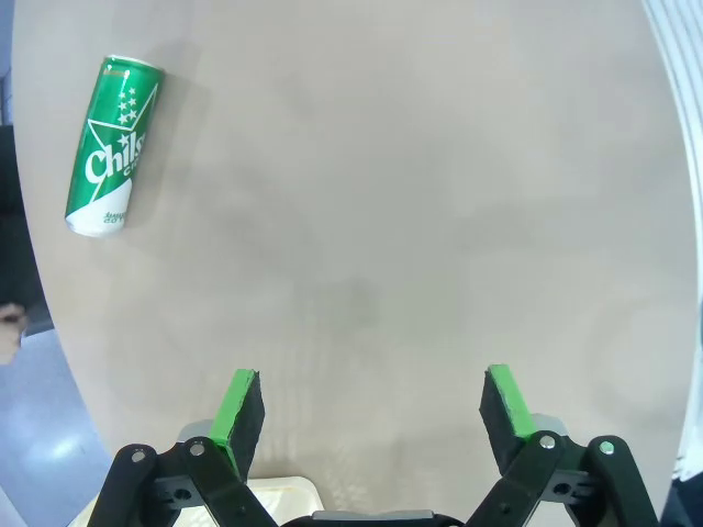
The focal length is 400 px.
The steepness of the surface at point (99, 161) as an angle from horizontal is 28 deg.
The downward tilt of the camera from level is 78 deg.
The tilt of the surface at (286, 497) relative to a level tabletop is 85 deg.
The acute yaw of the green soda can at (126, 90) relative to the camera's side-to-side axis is 72 deg.
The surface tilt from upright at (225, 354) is 90 deg.
